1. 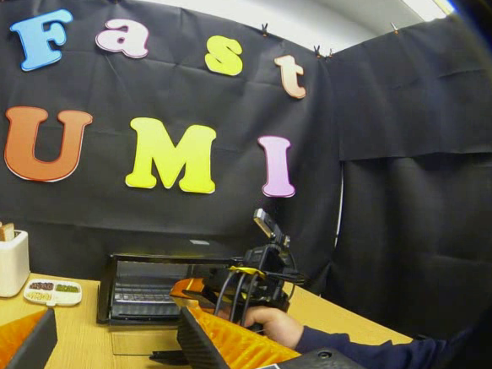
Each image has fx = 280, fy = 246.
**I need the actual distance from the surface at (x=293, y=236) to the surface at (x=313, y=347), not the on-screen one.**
0.836 meters

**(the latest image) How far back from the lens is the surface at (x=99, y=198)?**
0.770 meters

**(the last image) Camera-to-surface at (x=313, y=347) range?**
0.317 meters

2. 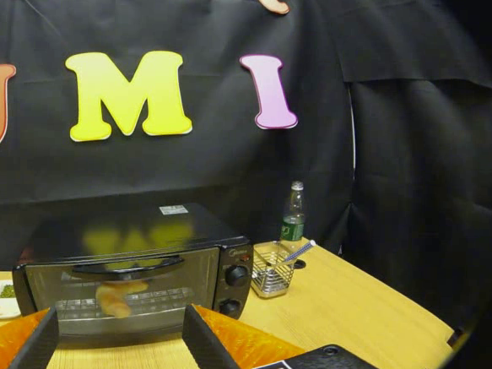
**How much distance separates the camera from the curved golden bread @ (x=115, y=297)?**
0.291 meters

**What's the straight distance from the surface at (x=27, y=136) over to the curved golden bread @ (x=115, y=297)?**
0.511 meters

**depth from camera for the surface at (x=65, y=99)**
0.534 meters

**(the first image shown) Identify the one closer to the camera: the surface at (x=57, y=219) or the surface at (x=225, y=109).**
the surface at (x=57, y=219)

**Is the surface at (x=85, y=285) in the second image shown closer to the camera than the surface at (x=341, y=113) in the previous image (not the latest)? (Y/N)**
Y

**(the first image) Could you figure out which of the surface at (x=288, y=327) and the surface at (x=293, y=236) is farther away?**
the surface at (x=293, y=236)

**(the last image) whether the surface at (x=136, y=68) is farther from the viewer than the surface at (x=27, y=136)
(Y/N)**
Y

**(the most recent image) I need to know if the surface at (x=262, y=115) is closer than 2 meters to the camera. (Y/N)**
Y

